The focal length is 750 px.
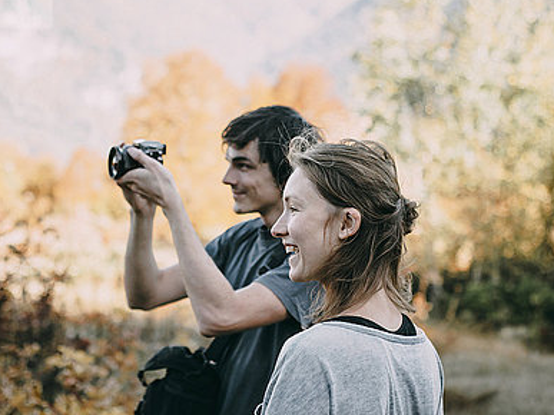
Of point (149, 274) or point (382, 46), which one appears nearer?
point (149, 274)

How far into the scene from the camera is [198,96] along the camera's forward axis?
15469 mm

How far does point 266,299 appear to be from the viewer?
1.50 m

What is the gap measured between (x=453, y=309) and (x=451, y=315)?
0.39ft

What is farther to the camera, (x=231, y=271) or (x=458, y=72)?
(x=458, y=72)

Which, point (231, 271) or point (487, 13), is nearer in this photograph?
point (231, 271)

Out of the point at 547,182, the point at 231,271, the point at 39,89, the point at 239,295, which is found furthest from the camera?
the point at 39,89

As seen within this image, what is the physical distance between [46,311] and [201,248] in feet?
9.33

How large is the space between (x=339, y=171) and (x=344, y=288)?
0.17m

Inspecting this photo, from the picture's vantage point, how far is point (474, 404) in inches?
261

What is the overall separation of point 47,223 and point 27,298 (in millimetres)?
500

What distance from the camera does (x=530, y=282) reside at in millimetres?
11278

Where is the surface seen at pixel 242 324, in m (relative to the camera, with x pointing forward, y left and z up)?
(1.49, 0.07, -0.23)

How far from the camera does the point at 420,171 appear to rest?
14.1 m

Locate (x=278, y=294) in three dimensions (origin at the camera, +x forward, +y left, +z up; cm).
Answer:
(150, 0, -17)

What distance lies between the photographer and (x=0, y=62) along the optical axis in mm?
42803

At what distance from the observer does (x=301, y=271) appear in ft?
3.59

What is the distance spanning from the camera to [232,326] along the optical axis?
1.48 meters

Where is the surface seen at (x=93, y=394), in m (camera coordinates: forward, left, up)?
(3.11, 0.76, -0.77)

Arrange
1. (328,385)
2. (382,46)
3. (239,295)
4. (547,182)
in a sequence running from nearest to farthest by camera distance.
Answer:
(328,385) < (239,295) < (547,182) < (382,46)

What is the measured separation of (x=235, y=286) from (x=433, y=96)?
14861 mm

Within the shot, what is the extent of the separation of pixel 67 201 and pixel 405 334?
38.3 feet

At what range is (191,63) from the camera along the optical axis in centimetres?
1590
